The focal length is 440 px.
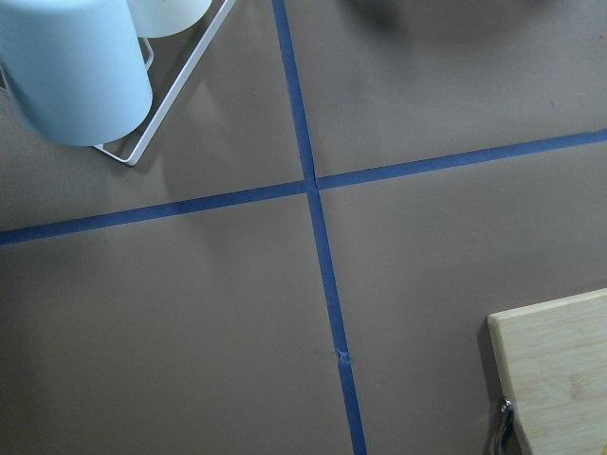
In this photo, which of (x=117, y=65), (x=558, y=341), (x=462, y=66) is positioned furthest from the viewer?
(x=462, y=66)

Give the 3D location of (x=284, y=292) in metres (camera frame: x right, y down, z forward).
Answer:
(-0.015, 0.047, 0.332)

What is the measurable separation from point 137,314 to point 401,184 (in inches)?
8.72

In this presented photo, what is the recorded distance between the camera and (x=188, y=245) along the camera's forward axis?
33.1 centimetres

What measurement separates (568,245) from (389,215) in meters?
0.143

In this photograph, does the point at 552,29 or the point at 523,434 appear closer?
the point at 523,434

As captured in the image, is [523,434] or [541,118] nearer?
[523,434]

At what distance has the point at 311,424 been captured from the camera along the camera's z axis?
0.327 m

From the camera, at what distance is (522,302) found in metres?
0.339

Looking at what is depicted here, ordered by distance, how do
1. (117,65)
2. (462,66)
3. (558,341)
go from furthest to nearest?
(462,66)
(558,341)
(117,65)

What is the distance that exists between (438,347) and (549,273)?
0.344ft

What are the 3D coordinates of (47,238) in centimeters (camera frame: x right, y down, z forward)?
(-18.9, 0.6, 32.6)

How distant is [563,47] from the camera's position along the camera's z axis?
0.354 meters

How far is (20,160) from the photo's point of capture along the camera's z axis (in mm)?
329

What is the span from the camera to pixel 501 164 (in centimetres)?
34.6

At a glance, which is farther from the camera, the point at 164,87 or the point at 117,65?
the point at 164,87

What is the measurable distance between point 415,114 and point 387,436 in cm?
24.7

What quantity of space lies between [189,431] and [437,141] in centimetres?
28.8

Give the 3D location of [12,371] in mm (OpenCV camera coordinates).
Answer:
(-211, 102, 318)

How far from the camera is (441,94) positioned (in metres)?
0.347

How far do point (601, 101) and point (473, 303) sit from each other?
194mm

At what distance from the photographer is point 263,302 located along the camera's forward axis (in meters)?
0.331

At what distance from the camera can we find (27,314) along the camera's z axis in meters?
0.321
